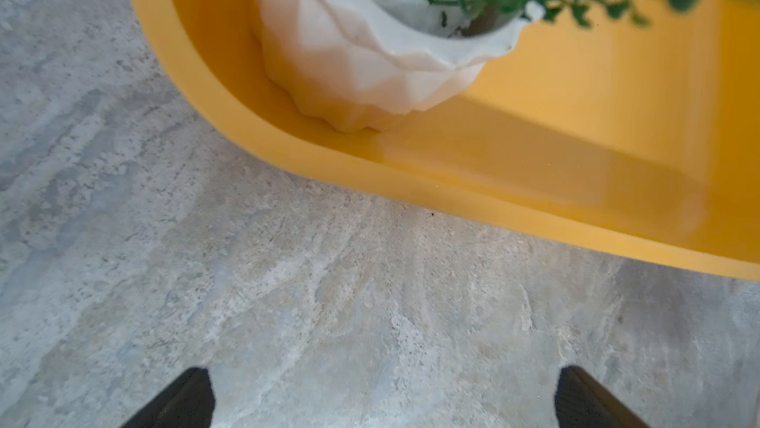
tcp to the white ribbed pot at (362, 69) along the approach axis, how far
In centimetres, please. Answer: 4 centimetres
